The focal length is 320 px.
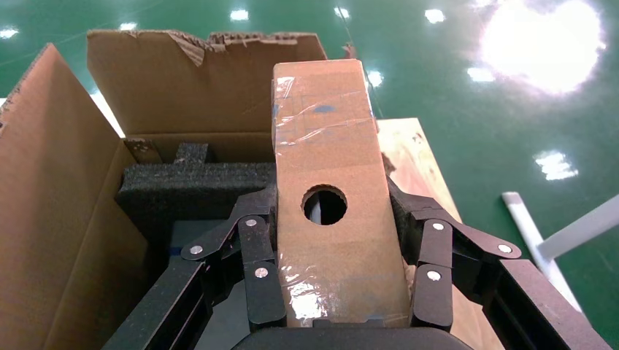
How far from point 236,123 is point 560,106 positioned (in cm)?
158.4

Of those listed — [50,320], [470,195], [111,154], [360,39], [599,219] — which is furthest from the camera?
[360,39]

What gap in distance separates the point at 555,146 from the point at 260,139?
136.0 centimetres

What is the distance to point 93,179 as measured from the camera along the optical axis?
0.35 meters

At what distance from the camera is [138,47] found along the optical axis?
323mm

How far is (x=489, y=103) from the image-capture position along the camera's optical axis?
139.1cm

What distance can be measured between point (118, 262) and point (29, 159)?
173 millimetres

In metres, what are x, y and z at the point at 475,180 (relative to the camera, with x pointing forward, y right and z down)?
(1.176, 0.609, 0.007)

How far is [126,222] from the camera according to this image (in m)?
0.42

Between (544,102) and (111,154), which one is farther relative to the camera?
(544,102)

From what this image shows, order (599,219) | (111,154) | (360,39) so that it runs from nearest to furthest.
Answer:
(111,154) < (599,219) < (360,39)

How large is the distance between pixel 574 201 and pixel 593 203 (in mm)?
66

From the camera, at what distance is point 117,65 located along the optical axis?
1.098 feet

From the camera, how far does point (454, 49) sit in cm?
156.8

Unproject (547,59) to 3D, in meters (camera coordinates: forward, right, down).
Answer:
(1.568, 1.172, -0.594)

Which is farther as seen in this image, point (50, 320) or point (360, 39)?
point (360, 39)

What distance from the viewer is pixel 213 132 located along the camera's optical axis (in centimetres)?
42.9

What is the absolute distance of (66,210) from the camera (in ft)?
1.01

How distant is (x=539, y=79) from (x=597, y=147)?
1.342 ft

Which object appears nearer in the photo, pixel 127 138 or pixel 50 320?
pixel 50 320

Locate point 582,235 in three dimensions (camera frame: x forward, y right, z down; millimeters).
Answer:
(879, 757, 158)

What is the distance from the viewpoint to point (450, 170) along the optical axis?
119.3cm

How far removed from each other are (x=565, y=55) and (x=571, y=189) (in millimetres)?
841
